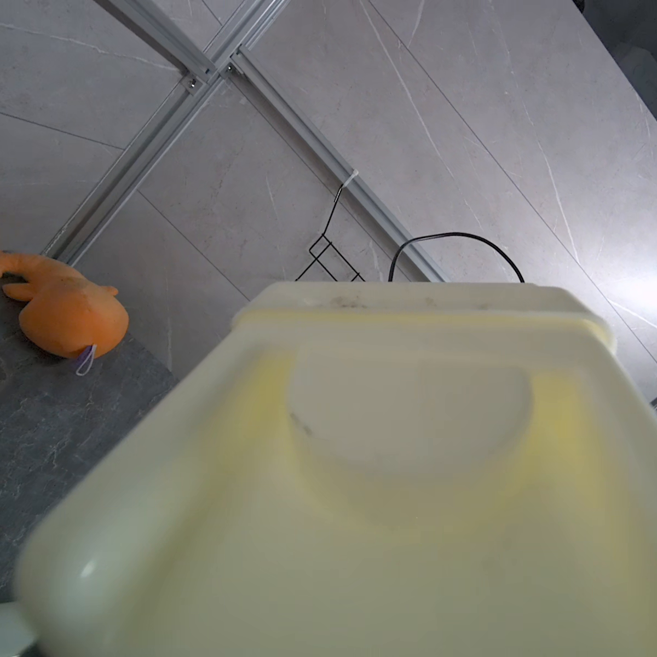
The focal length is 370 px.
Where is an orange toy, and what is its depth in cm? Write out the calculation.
Position in the image: (74, 316)
Edge pixels: (5, 284), (121, 338)
Span in pixels = √((121 − 5)² + (338 − 284)²) = 128 px
Physical span ≈ 17.8 cm
Depth = focal length × physical span / span in pixels = 370 × 17.8 / 128 = 51.5 cm
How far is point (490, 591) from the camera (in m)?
0.074
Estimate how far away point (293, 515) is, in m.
0.086
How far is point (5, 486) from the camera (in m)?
0.378
